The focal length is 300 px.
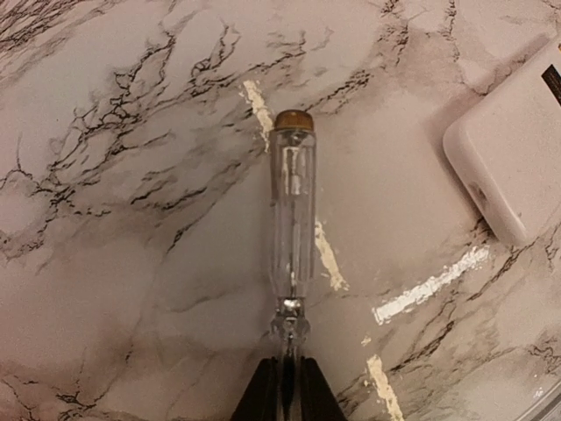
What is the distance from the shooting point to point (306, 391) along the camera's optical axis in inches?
2.83

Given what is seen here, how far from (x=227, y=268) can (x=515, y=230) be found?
0.10 metres

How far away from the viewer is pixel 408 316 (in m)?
0.10

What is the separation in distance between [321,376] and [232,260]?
0.05 meters

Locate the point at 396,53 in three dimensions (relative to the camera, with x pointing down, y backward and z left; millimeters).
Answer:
(-68, -104, -46)

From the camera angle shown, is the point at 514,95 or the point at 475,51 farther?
the point at 475,51

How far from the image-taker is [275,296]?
0.10 metres

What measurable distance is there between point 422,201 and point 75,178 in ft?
0.45

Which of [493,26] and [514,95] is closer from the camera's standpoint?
[514,95]

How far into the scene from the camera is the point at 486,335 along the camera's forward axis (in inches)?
3.78

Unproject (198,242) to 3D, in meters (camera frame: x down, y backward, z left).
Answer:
(0.009, -0.099, 0.030)

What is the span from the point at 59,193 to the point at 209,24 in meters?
0.10

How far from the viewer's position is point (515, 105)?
3.32 inches

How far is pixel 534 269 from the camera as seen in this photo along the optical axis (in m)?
0.10

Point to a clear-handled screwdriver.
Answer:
[291, 211]

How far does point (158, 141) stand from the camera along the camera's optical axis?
0.332ft

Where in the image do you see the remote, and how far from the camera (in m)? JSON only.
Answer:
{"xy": [517, 158], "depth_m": 0.083}

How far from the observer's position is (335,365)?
96 mm
